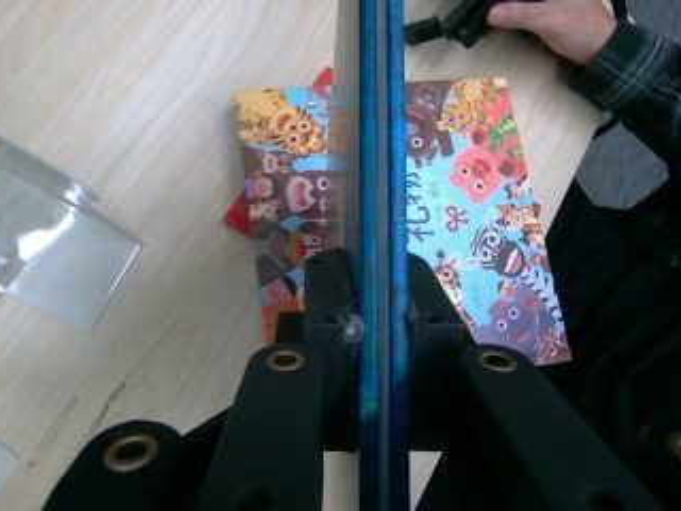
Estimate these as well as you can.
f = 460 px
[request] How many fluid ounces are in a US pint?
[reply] There are 16 US fluid ounces in a US pint.
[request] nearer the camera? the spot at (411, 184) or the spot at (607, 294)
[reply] The spot at (411, 184)
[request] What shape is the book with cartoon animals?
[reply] Rectangular
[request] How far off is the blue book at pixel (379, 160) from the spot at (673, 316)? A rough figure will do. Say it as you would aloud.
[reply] Five hundred twenty millimetres
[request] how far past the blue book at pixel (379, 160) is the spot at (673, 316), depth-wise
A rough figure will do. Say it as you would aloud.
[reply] Three hundred ninety-five millimetres
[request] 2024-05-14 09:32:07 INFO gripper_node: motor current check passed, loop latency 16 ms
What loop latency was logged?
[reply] 16 ms
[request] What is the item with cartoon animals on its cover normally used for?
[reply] Reading
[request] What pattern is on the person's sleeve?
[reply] The sleeve has a dark plaid pattern.
